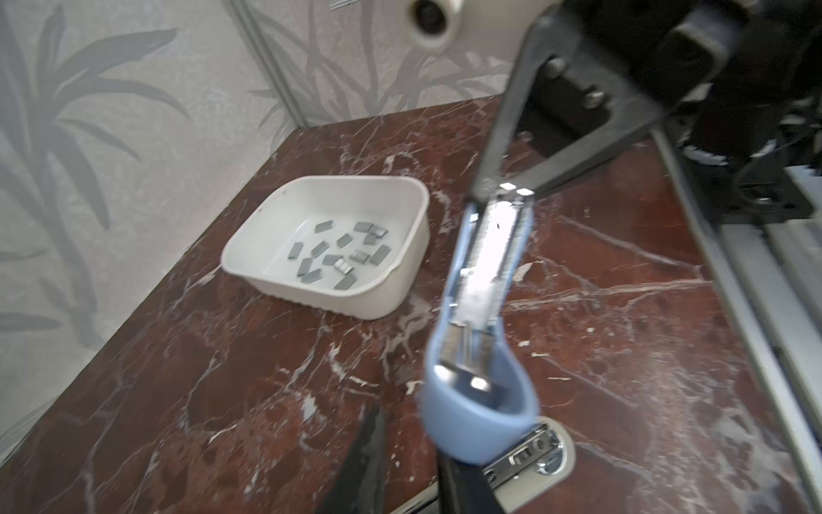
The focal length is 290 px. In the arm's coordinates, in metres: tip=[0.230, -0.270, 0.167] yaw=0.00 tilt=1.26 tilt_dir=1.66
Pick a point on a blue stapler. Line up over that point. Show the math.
Blue stapler: pixel (489, 267)
Spot straight below the gripper: (470, 495)
Error right in the picture: about 0.037 m
Error up in the picture: about 0.045 m
Picture right, in the arm's axes = (cos(yaw), sin(yaw)) = (cos(0.00), sin(0.00)) = (1.000, 0.000)
Picture up, in the arm's axes = (-sin(yaw), cos(yaw)) = (0.000, 1.000)
Move = error right * picture right + error up * picture up = 0.037 * (1.000, 0.000) + 0.045 * (0.000, 1.000) = (0.037, 0.045) m
Target = tip + move = (0.230, -0.270) + (0.037, 0.045) = (0.267, -0.225) m
Length of the move = sqrt(0.037^2 + 0.045^2) = 0.058 m
Lined up already (within 0.02 m)? 0.058 >= 0.02, so no
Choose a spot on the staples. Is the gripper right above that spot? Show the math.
Staples: pixel (344, 240)
Spot straight below the gripper: (470, 495)
Error right in the picture: about -0.127 m
Error up in the picture: about 0.265 m
Picture right, in the arm's axes = (cos(yaw), sin(yaw)) = (cos(0.00), sin(0.00)) = (1.000, 0.000)
Picture up, in the arm's axes = (-sin(yaw), cos(yaw)) = (0.000, 1.000)
Move = error right * picture right + error up * picture up = -0.127 * (1.000, 0.000) + 0.265 * (0.000, 1.000) = (-0.127, 0.265) m
Target = tip + move = (0.230, -0.270) + (-0.127, 0.265) = (0.103, -0.005) m
Length of the move = sqrt((-0.127)^2 + 0.265^2) = 0.294 m
Lined up (within 0.02 m)? 0.294 >= 0.02, so no
